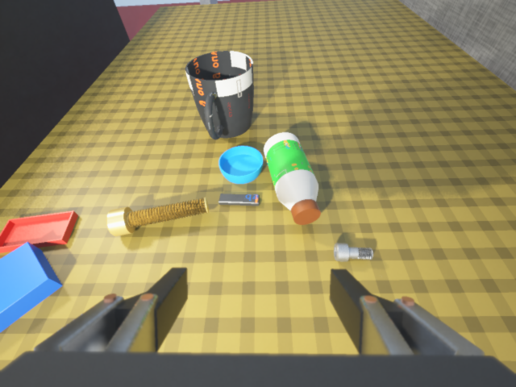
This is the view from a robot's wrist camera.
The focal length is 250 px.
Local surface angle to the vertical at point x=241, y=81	0 degrees
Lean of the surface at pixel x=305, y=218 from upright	0 degrees
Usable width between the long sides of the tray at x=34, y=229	1.5 in
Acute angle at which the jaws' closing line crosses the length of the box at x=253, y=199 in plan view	4 degrees
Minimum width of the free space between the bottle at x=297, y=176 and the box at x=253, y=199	0.9 in
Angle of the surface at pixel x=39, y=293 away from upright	0 degrees
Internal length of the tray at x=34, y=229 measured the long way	2.9 in
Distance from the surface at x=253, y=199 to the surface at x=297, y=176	2.6 in
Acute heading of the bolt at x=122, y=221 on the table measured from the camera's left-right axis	12 degrees
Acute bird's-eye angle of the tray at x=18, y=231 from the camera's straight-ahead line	85 degrees
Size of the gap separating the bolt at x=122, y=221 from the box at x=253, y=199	0.5 in
